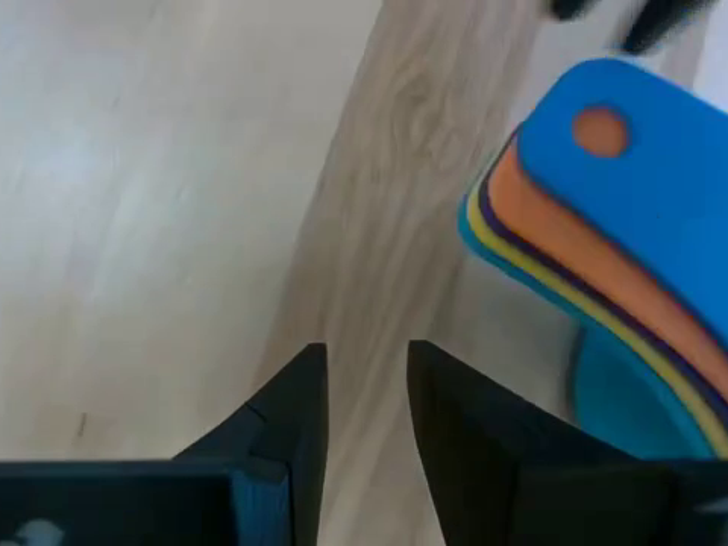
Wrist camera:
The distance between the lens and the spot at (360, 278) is twelve centimetres.
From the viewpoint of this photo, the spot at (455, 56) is fourteen centimetres away.
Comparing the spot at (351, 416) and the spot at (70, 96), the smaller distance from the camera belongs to the spot at (70, 96).
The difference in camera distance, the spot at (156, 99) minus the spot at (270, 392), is three centimetres.
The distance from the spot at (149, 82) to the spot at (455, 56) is eight centimetres.
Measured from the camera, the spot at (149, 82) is eleven centimetres away.
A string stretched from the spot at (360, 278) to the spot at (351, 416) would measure three centimetres.
